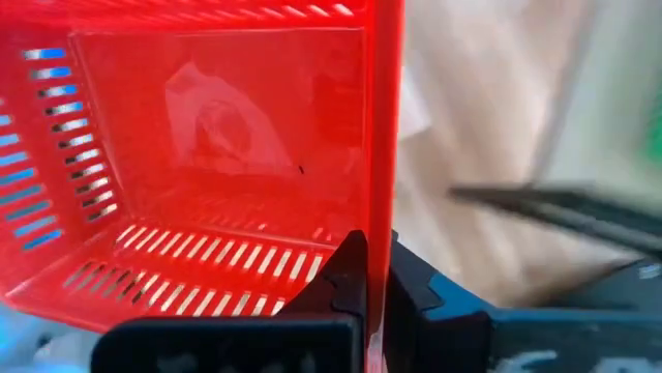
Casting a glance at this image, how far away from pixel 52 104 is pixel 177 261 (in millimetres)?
116

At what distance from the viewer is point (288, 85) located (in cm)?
18.1

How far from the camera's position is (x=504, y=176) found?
0.302 metres

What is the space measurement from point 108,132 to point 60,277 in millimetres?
92

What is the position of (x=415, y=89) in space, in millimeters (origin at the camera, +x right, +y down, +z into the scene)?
(71, -88, 304)

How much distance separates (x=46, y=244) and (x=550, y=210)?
377mm

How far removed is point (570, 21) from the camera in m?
0.294

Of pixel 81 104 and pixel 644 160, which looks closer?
pixel 81 104

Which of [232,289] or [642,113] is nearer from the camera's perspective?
[232,289]

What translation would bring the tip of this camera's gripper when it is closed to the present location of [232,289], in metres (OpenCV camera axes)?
(-0.067, 0.037, 0.071)

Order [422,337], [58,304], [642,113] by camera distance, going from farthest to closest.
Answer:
[642,113], [58,304], [422,337]

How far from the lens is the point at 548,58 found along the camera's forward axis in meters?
0.296

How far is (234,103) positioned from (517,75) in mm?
250

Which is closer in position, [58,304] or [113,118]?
[58,304]

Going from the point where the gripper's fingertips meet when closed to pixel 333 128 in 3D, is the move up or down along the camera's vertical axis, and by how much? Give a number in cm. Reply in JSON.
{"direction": "up", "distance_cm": 5.0}

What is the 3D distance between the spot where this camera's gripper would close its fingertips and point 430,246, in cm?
21.6

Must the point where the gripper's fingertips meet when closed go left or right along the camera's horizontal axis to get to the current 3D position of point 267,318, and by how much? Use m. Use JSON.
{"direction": "left", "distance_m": 0.018}

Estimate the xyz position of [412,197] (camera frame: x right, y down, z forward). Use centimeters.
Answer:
(6.9, 0.9, 30.7)

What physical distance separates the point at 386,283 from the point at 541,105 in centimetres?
29.2

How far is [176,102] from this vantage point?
7.88 inches

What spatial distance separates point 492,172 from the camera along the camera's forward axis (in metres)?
0.302

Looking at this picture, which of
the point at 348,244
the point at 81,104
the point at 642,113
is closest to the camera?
the point at 348,244

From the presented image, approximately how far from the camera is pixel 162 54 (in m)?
0.191

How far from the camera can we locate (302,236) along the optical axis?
211 millimetres

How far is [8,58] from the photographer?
0.568 feet

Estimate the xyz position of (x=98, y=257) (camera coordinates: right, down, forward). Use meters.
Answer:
(-0.146, 0.043, 0.203)

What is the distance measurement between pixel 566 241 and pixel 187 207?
1.045 feet
